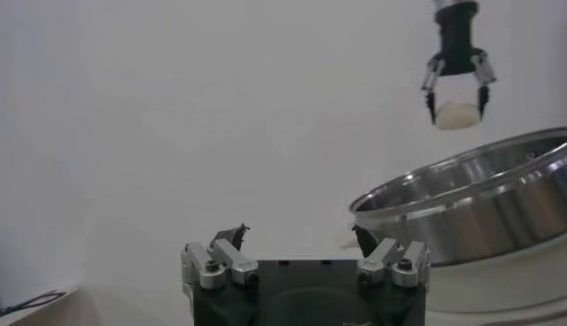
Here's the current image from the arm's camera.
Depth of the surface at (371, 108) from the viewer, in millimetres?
631 millimetres
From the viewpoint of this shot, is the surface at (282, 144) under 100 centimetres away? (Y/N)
Y
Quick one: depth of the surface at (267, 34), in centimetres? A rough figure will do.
61 centimetres
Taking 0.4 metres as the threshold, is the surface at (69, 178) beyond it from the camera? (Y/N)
Y
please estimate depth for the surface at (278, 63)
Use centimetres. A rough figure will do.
61 centimetres
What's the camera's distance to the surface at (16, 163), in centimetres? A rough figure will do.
61 centimetres
